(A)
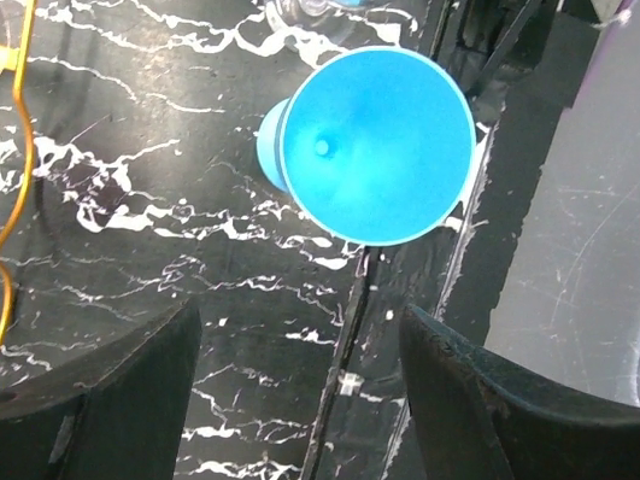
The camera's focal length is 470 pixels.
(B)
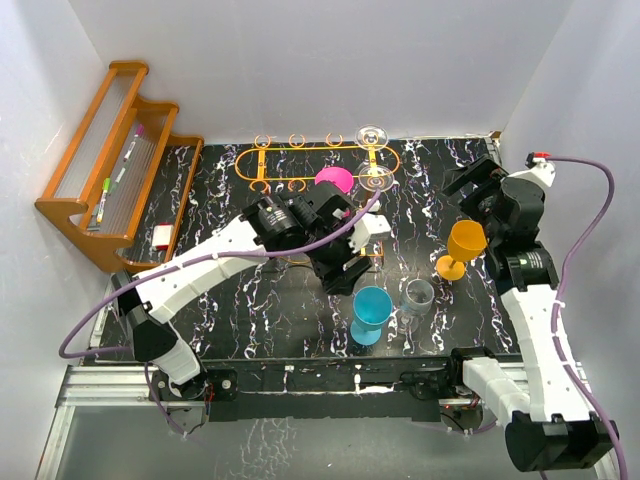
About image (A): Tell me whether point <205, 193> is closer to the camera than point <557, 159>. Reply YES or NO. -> YES.
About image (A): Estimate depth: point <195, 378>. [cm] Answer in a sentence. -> That's 37.1 cm.
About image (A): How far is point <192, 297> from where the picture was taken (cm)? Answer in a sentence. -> I'd say 35.8 cm.
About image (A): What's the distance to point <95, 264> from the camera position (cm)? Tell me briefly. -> Maybe 33.8 cm.
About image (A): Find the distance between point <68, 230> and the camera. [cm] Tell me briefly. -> 32.9 cm.
